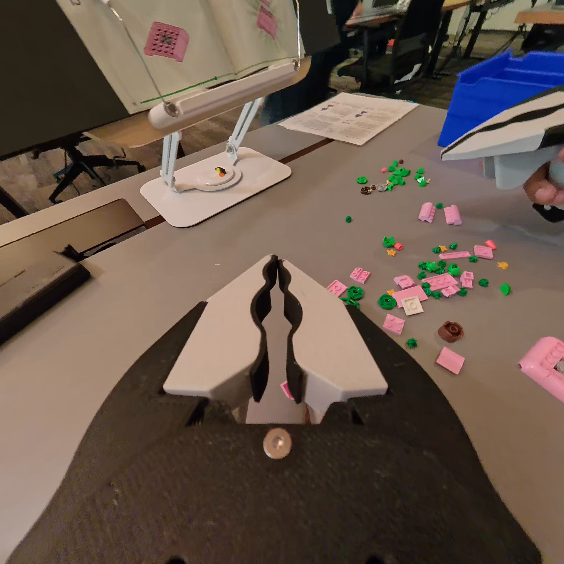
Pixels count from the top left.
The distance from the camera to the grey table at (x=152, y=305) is 0.25 m.
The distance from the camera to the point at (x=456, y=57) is 3.54 m.
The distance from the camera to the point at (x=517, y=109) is 0.21 m.
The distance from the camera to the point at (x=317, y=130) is 0.52 m.
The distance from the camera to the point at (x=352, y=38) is 2.07 m.
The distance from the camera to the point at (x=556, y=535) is 0.14 m.
